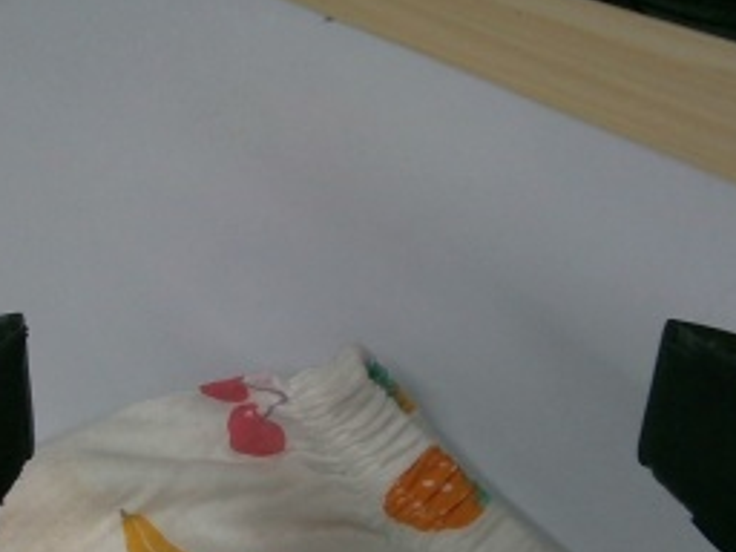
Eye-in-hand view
the camera and the point at 107,15 more than 18 cm apart? (Y/N)

Y

Which one is more distant from the lens: the point at 602,372 or the point at 475,139?

the point at 475,139

In terms of distance to the camera, which is greater: the point at 530,516 or the point at 1,372?

the point at 530,516

distance camera the point at 504,355
Roughly is fine.

approx. 16 cm

Is the point at 472,369 at less than 10 cm from the camera? (Y/N)

N

What's the 3D distance the point at 1,372 to the point at 475,139? Roughly is fine.

approx. 17 cm

